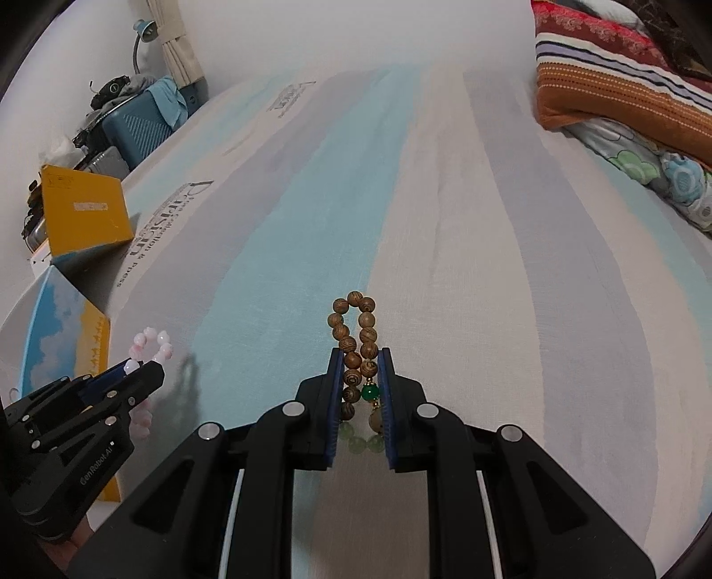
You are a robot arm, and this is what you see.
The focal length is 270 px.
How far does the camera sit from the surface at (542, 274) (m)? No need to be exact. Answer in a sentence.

From the viewpoint of this photo, the surface at (542, 274) is 0.23 m away.

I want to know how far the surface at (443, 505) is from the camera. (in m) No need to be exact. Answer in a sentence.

In camera coordinates, the surface at (443, 505) has a depth of 0.04 m.

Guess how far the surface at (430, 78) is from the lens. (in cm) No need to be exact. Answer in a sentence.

The distance from the camera to the surface at (430, 78) is 64 cm.

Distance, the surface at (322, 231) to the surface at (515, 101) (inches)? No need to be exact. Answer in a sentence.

In the real scene, the surface at (322, 231) and the surface at (515, 101) are separated by 28 in, point to point.

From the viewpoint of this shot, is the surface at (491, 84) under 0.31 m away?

nope

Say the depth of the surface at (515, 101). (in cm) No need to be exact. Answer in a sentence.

The z-distance from the camera to the surface at (515, 101) is 55 cm.

